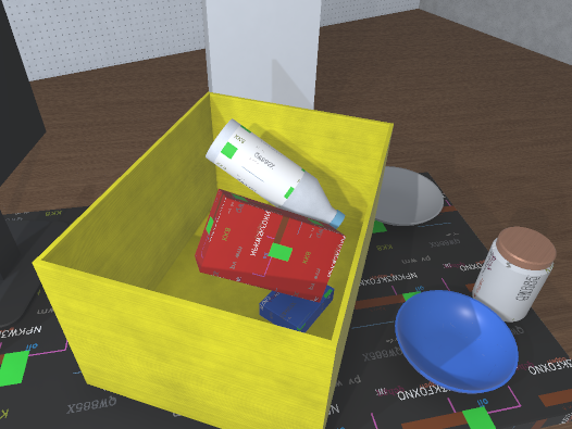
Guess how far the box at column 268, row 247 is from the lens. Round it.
59 cm
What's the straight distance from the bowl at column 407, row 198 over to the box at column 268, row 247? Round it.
41 cm
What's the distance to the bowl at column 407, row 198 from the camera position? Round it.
89 cm
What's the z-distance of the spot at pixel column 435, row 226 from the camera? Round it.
84 cm
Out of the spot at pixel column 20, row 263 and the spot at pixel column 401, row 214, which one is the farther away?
The spot at pixel column 401, row 214
